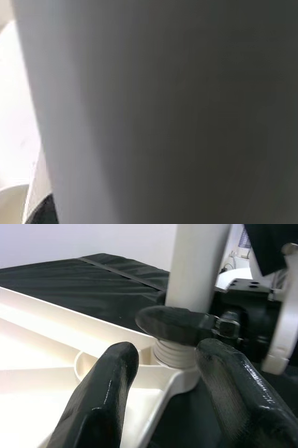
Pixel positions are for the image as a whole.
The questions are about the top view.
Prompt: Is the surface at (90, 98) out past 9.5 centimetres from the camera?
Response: No

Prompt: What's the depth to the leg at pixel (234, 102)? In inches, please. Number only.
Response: 2.0

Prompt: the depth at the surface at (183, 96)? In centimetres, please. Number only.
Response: 5.0

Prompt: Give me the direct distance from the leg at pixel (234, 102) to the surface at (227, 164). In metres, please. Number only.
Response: 0.008

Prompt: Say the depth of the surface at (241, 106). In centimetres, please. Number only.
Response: 5.0

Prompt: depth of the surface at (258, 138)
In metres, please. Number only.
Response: 0.052

